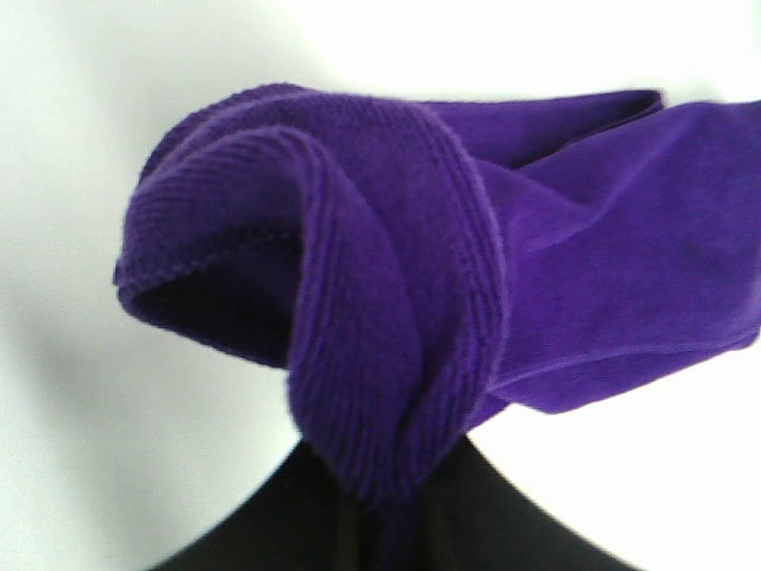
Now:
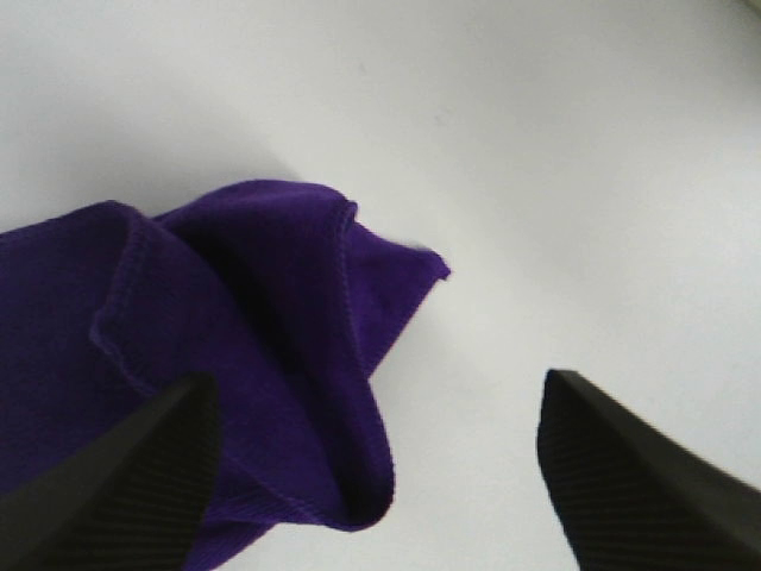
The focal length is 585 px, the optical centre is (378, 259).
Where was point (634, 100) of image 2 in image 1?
out of view
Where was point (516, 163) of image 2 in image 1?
out of view
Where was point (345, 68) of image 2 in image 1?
out of view
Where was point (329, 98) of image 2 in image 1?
out of view
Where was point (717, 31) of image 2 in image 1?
out of view
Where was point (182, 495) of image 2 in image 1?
on the gripper
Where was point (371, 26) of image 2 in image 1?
out of view
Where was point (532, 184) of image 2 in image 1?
out of view
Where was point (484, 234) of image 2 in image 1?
out of view
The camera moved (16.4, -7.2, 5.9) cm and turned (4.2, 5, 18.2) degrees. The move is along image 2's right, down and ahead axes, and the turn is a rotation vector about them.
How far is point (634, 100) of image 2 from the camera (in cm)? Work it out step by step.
Same point in image 1: out of view, so can't triangulate
Estimated depth ≈ 28.3 cm
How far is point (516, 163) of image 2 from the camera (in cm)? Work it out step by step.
Same point in image 1: out of view, so can't triangulate
Estimated depth ≈ 25.7 cm
